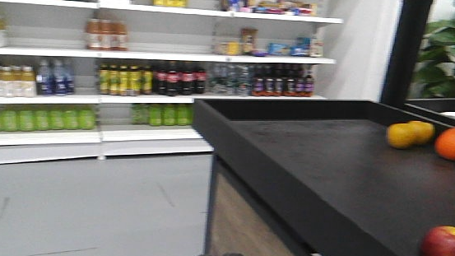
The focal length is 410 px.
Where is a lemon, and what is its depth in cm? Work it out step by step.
Position in the image: (401, 134)
Endpoints: (401, 123), (401, 148)
Size in pixels = 148 - 123 = 25 px
Real size: about 7.4 cm
Depth = focal length * real size / size in pixels = 410 * 7.4 / 25 = 121.4 cm
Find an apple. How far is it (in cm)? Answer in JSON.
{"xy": [448, 247], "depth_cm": 57.0}
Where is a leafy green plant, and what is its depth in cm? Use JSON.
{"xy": [450, 56], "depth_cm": 286.1}
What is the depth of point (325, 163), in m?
1.07
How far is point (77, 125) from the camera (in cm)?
298.1
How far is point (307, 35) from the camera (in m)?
3.49
